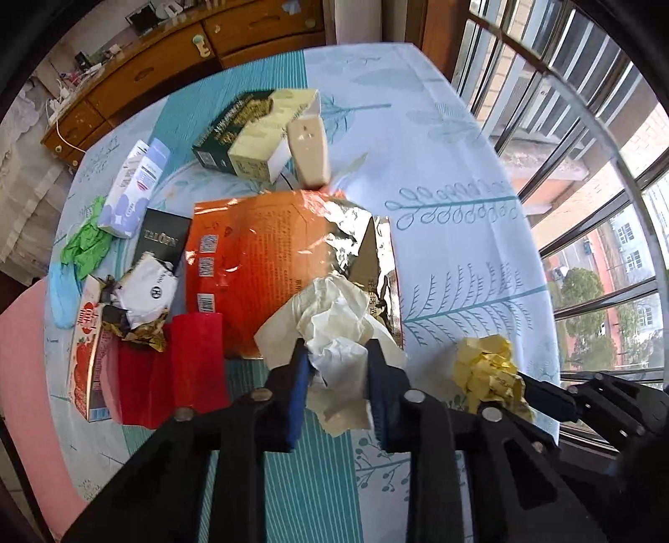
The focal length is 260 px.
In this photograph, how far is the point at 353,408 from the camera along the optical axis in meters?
0.11

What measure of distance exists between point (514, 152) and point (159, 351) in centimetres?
143.7

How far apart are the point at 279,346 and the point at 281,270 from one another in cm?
5.0

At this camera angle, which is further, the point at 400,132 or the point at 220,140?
the point at 400,132

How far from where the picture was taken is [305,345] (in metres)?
0.11

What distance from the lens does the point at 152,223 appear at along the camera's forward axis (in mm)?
192

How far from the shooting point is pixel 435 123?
8.23 inches

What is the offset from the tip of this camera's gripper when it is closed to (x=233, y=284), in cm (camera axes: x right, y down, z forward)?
(-6.6, -3.4, 3.1)

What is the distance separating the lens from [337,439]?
0.15m

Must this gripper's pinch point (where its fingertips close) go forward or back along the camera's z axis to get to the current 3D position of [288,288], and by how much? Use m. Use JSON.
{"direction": "forward", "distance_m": 0.027}

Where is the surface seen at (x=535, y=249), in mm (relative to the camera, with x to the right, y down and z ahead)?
(176, -29, 172)

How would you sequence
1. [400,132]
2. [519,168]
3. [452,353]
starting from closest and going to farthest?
1. [452,353]
2. [400,132]
3. [519,168]

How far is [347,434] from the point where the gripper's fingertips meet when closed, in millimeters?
73

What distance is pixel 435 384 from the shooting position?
157 mm

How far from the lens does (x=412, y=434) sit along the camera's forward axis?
0.07 metres

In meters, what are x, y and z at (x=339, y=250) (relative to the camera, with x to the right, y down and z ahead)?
(0.004, -0.021, 0.165)

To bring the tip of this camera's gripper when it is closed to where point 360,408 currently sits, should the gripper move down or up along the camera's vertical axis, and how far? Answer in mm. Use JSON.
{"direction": "down", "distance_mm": 25}

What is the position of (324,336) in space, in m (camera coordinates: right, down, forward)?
(-0.004, 0.025, 0.117)

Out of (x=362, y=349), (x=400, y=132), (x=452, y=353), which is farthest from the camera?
(x=400, y=132)

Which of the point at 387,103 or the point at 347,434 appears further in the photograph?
the point at 387,103

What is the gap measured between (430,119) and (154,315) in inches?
11.69

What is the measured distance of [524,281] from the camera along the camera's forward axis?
0.547ft

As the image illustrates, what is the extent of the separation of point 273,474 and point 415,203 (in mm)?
236

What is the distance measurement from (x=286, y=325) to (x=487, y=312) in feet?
0.47

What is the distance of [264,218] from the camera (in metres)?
0.16

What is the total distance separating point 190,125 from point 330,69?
19.1cm
